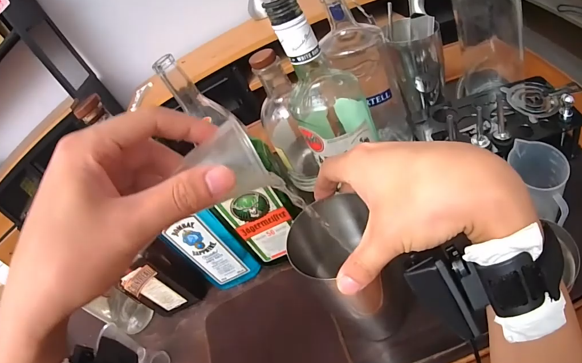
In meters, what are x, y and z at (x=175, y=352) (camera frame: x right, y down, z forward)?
(-0.168, 0.238, 0.439)

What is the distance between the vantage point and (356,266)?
0.217 m

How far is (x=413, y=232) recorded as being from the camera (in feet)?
0.593

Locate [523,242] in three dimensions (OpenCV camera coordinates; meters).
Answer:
(0.117, 0.025, 0.146)

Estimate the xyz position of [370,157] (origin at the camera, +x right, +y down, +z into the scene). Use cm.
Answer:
(4.7, -1.5, 20.6)

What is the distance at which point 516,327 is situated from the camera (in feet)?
0.512

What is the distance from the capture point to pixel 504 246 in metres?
0.152

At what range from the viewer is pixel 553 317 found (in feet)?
0.468

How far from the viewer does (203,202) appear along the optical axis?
0.169 m

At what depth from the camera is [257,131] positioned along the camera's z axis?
1.681ft

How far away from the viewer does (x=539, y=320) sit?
147 mm

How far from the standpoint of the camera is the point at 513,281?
15.0cm
